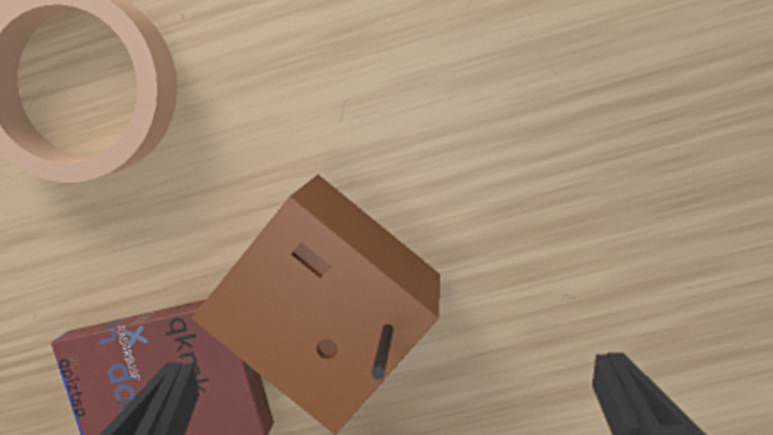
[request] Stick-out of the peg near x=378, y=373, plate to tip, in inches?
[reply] 1.6 inches
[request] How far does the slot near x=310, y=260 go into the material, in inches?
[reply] 0.2 inches
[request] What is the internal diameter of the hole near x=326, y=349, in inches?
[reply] 0.4 inches
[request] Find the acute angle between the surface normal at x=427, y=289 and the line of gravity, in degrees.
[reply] 90°
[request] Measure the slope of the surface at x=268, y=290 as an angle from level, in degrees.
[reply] 0°
